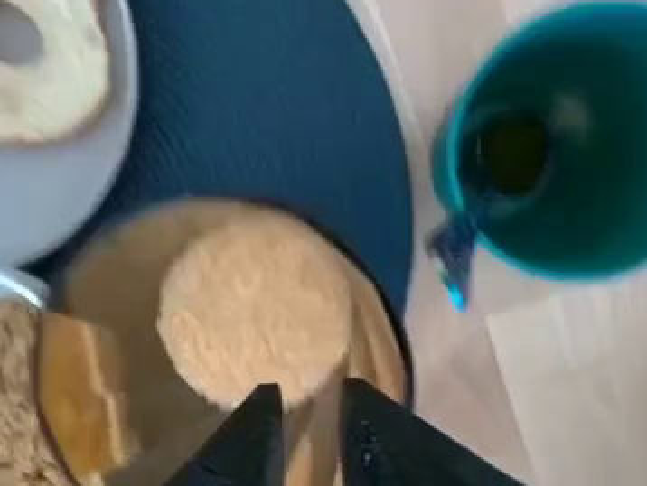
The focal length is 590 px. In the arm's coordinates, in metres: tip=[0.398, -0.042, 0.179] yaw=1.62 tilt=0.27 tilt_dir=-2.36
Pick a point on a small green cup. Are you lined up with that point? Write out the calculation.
Small green cup: pixel (590, 140)
Going straight down, the gripper lands at: (335, 300)
Error right in the picture ≈ 0.099 m
Error up in the picture ≈ 0.070 m
Picture right, in the arm's axes = (cos(yaw), sin(yaw)) = (cos(1.62), sin(1.62)) = (-0.049, 0.999)
Picture up, in the arm's axes = (-sin(yaw), cos(yaw)) = (-0.999, -0.049)
Move = error right * picture right + error up * picture up = 0.099 * (-0.049, 0.999) + 0.070 * (-0.999, -0.049) = (-0.075, 0.095) m
New position = tip + move = (0.398, -0.042) + (-0.075, 0.095) = (0.323, 0.053) m
Distance to move = sqrt((-0.075)^2 + 0.095^2) = 0.121 m
Lined up (within 0.02 m)? 0.121 >= 0.02, so no
